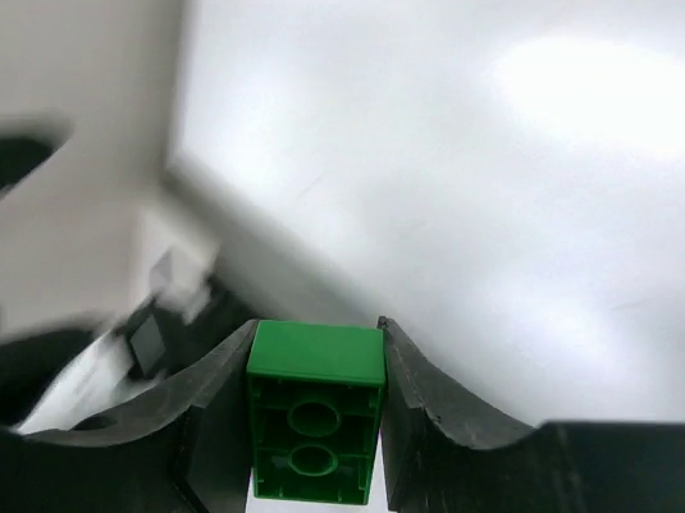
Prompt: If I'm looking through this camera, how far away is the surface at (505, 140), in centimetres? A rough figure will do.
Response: 34 cm

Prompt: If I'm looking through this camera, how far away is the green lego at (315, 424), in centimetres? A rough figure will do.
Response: 13 cm

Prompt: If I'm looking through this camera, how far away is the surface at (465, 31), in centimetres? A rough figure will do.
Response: 35 cm

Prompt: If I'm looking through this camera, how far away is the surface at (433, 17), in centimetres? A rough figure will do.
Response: 37 cm

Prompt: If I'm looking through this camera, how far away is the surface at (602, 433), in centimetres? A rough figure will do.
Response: 3 cm

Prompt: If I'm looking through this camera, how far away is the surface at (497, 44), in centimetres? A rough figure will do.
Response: 34 cm

